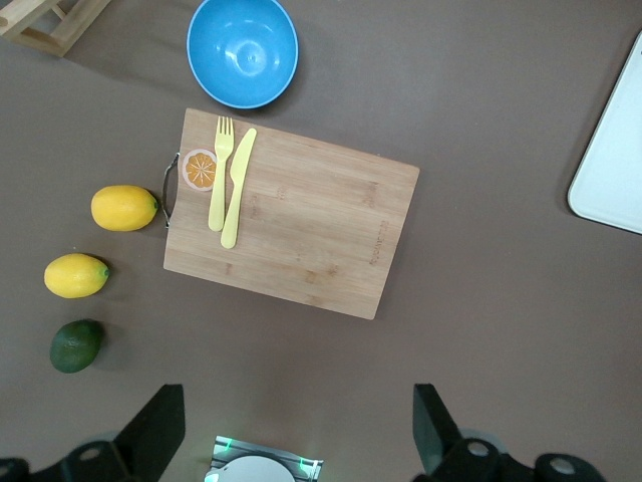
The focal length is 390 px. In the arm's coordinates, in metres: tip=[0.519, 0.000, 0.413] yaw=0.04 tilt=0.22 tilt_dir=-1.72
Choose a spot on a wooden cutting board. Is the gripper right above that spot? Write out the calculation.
Wooden cutting board: at (324, 206)
Going straight down, the gripper lands at: (328, 204)
Offset right in the image: about -0.005 m
Offset up in the image: about -0.003 m
Image right, in the arm's axes = (cos(yaw), sin(yaw)) = (cos(0.04), sin(0.04)) = (0.999, 0.040)
Image up, in the arm's axes = (-sin(yaw), cos(yaw)) = (-0.040, 0.999)
Move = offset right * image right + offset up * image up = -0.005 * (0.999, 0.040) + (-0.003) * (-0.040, 0.999) = (-0.005, -0.003) m
New position = tip + move = (0.519, 0.000) + (-0.005, -0.003) = (0.514, -0.003) m
Length of the move = sqrt((-0.005)^2 + (-0.003)^2) = 0.006 m
Lined up (within 0.02 m)? 0.006 < 0.02, so yes
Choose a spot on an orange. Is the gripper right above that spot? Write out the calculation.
Orange: at (199, 163)
Going straight down, the gripper lands at: (328, 204)
Offset right in the image: about -0.178 m
Offset up in the image: about 0.061 m
Image right, in the arm's axes = (cos(yaw), sin(yaw)) = (cos(0.04), sin(0.04)) = (0.999, 0.040)
Image up, in the arm's axes = (-sin(yaw), cos(yaw)) = (-0.040, 0.999)
Move = offset right * image right + offset up * image up = -0.178 * (0.999, 0.040) + 0.061 * (-0.040, 0.999) = (-0.180, 0.054) m
New position = tip + move = (0.519, 0.000) + (-0.180, 0.054) = (0.339, 0.054) m
Length of the move = sqrt((-0.180)^2 + 0.054^2) = 0.188 m
Lined up (within 0.02 m)? 0.188 >= 0.02, so no
